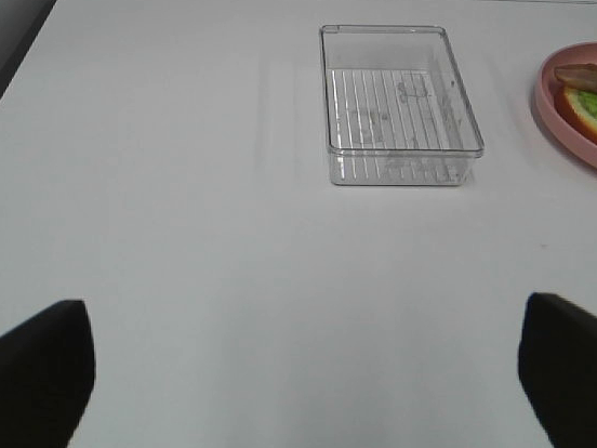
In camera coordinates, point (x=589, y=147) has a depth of 0.48 metres.
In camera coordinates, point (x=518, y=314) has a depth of 0.40 metres.
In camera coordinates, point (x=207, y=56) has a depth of 0.59 metres.
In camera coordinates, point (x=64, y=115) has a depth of 0.52 metres.
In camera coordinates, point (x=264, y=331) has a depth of 0.39 metres.
